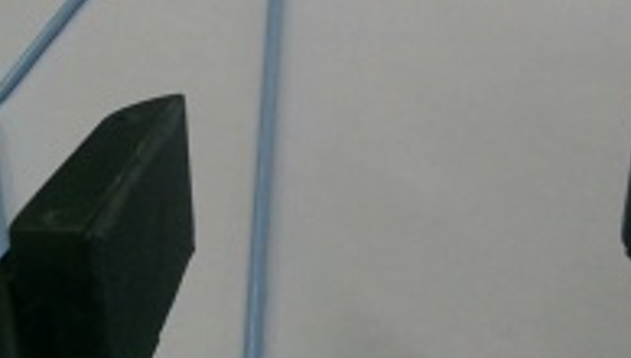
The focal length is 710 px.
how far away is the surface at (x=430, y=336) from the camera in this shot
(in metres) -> 0.181 metres
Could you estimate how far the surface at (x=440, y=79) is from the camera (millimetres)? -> 222 millimetres
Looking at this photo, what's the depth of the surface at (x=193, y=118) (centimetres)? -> 23.3 centimetres
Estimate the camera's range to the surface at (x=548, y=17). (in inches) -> 8.9 inches
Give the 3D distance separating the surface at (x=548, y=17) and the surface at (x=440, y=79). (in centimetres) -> 4.3 centimetres
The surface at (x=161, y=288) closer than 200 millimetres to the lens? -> yes
